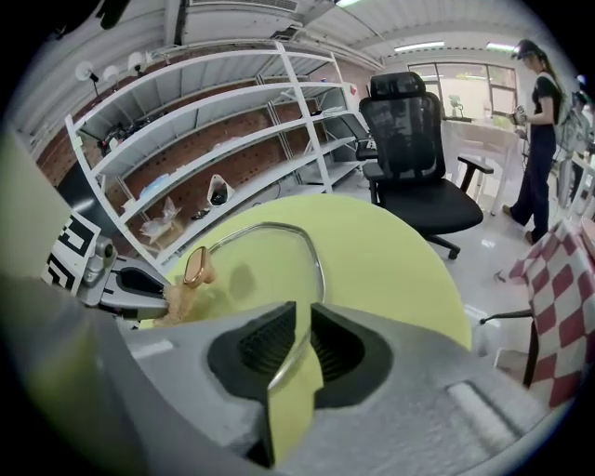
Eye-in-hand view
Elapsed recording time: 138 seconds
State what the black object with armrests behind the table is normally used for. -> sitting on
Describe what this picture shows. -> A gripper holds a thin metallic loop over a round yellow-green table, with another gripper at the left and shelves, chairs and a person in the room behind.
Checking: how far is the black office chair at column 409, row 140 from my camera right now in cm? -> The distance from the camera to the black office chair at column 409, row 140 comes out to 64.9 cm.
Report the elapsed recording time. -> The elapsed recording time is 138 seconds.
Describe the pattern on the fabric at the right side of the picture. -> red and white checks
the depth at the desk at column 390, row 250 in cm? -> Relative to the camera, the desk at column 390, row 250 sits at a depth of 16.0 cm.
